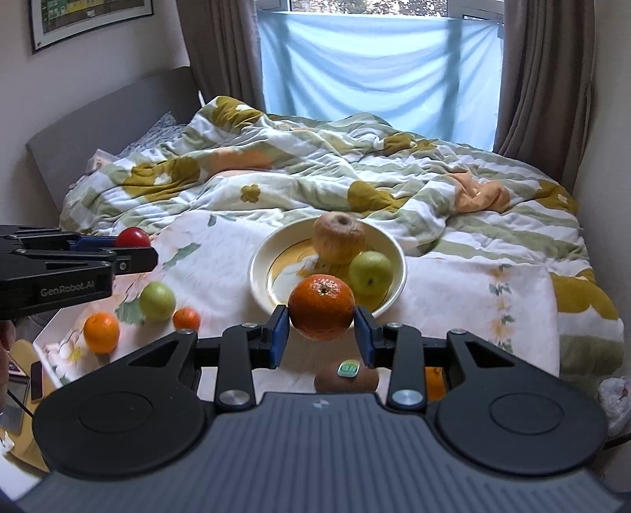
If I drew a straight line from the bowl @ column 397, row 259 to the point at column 234, row 239, how long would it be? Use cm. Just the number. Answer: 25.4
What distance is the green apple @ column 370, row 273 from the camera at? Use cm. Just the number. Answer: 32.5
Depth reading at the orange @ column 102, row 332? Use cm. Just the number. Answer: 28.1
What is the distance between the camera and the bowl @ column 397, row 259? Use cm. Just the number. Answer: 36.3
Which of the point at column 225, row 239 and the point at column 498, row 116 is at the front, depth-wise? Answer: point at column 225, row 239
